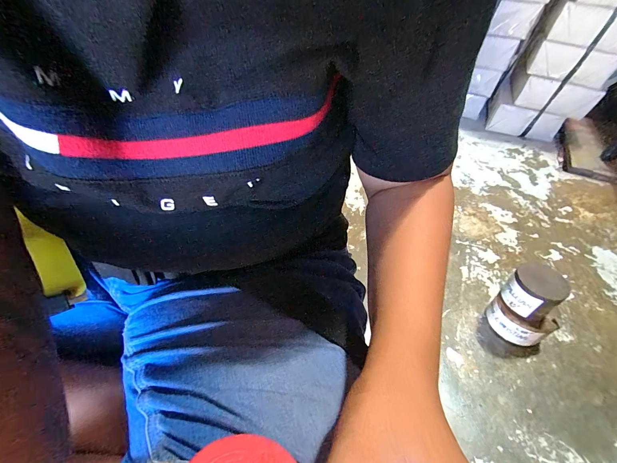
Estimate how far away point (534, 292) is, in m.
0.364
